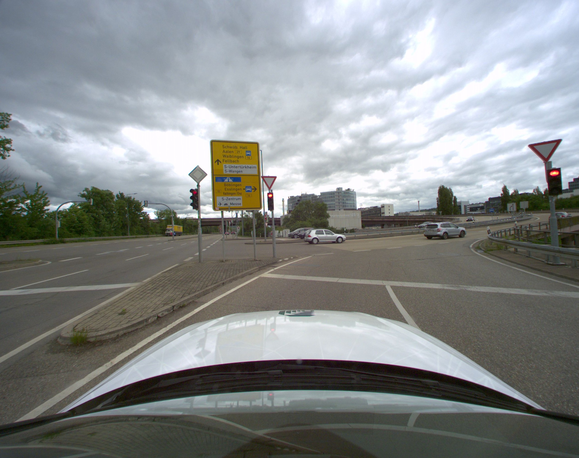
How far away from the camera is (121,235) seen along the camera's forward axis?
174ft

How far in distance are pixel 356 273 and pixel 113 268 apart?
9898 mm

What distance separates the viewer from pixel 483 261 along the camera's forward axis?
8882 mm

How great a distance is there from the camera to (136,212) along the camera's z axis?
5702 cm

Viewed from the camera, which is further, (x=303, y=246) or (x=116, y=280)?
(x=303, y=246)

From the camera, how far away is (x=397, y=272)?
23.6ft

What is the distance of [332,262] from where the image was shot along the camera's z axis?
31.6 ft

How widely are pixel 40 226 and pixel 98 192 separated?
48.2ft

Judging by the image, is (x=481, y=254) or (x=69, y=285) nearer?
(x=69, y=285)

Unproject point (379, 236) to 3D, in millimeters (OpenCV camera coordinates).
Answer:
(11112, 1156, 27888)

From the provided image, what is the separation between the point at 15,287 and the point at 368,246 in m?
17.5

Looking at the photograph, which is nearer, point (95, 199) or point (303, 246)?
point (303, 246)

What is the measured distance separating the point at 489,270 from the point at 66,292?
12.5m

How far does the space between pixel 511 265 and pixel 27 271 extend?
18.7 metres

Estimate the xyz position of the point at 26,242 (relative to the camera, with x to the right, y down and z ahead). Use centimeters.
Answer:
(-3203, 170, 2598)

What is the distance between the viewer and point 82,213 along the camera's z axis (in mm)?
38038

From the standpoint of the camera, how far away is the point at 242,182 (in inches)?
404

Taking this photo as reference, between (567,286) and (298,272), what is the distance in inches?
268

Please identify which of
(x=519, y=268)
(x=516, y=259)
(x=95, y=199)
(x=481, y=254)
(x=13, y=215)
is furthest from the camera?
(x=95, y=199)

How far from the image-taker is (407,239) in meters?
23.0

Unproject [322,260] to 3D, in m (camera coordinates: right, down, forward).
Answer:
(1.37, 1.53, 10.17)

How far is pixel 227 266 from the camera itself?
27.1 ft

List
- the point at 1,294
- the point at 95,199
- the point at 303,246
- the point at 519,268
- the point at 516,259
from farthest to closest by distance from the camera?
the point at 95,199, the point at 303,246, the point at 516,259, the point at 519,268, the point at 1,294
